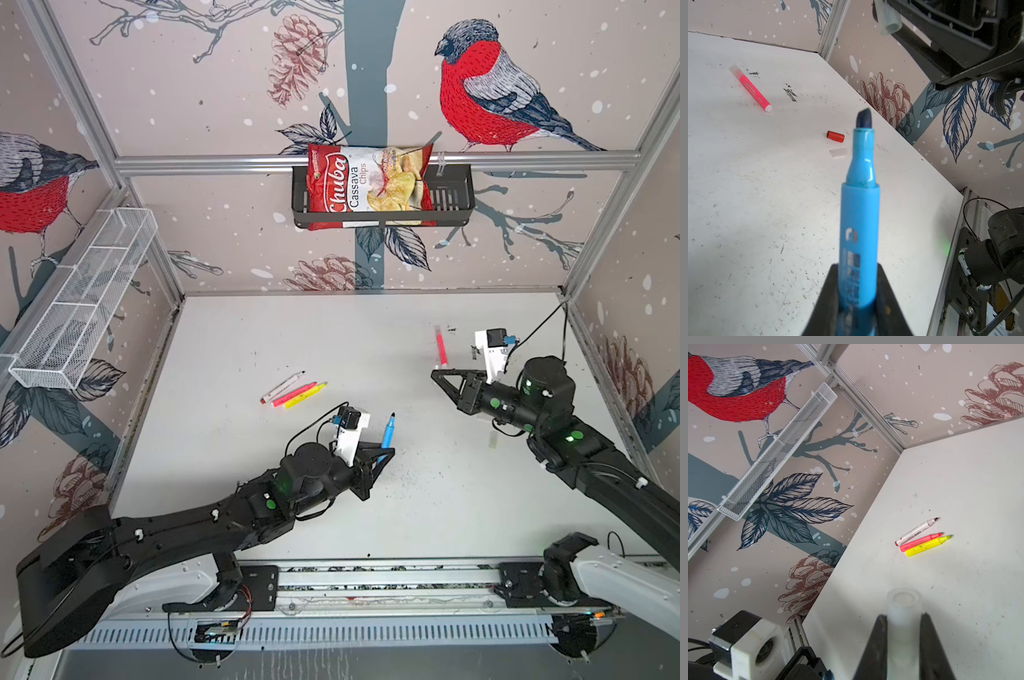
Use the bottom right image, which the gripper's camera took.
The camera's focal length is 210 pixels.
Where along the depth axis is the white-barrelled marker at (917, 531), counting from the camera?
485mm

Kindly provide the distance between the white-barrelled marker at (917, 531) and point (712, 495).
587mm

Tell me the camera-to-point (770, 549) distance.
753mm

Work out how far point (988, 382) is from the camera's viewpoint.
441mm

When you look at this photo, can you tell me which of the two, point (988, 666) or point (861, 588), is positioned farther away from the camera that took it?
Point (861, 588)

